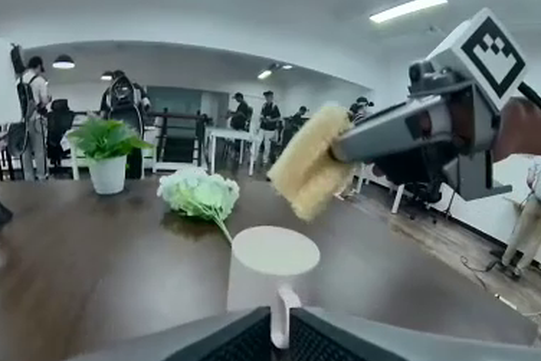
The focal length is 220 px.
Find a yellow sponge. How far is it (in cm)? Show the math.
Pixel: (305, 174)
Edge pixels: (295, 137), (345, 184)
Apparent size = sqrt((345 - 295)**2 + (184 - 137)**2) = 69 px
Physical size ~ 6.4 cm
Depth = focal length * physical size / apparent size = 220 * 6.4 / 69 = 20.4 cm
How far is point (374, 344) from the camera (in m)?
0.065
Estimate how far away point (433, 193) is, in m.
2.707
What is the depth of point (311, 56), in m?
3.384
